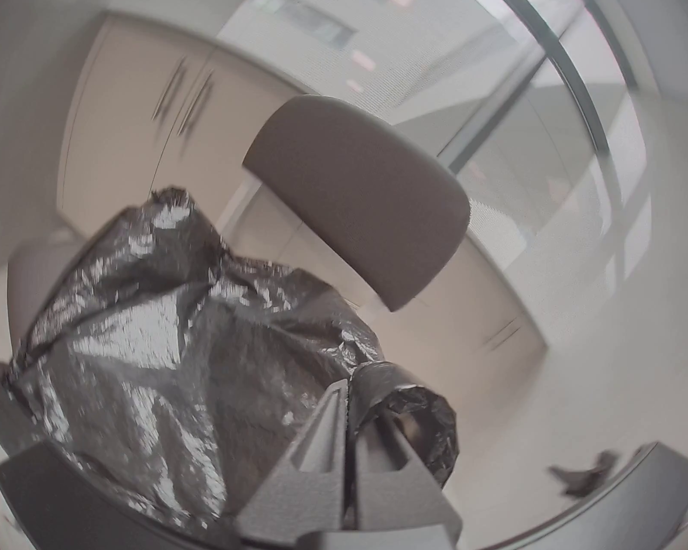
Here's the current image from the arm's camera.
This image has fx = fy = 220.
What's the z-distance of point (252, 239) from the camera in inches? No need to be exact. Return JSON.
=> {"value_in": 20}
Okay, how far behind point (245, 139) does point (476, 340) sit in inches? No need to be exact. Return JSON.
=> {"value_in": 14}
What's the z-distance of point (360, 201) from the camera in inches? No need to be exact. Return JSON.
=> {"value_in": 12}
Tell me how far into the scene point (248, 198) sits, measured from the camera. (Unit: inches) No need to be exact. Return JSON.
=> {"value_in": 16}
